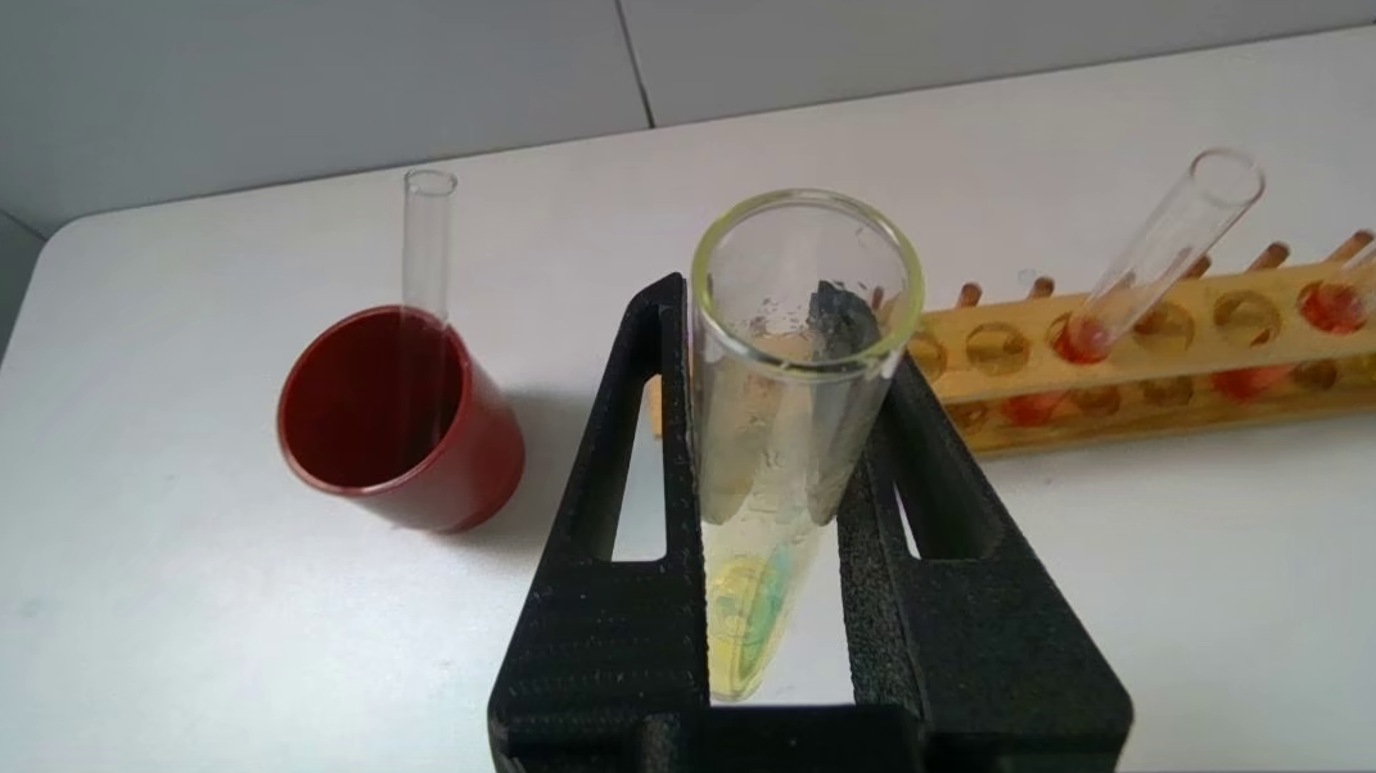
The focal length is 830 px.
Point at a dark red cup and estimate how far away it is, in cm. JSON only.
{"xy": [370, 383], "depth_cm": 37.5}
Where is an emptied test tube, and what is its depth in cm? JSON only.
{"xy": [1216, 190], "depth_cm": 21.6}
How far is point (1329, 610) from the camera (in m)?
0.33
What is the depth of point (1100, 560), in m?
0.35
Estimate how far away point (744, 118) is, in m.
0.49
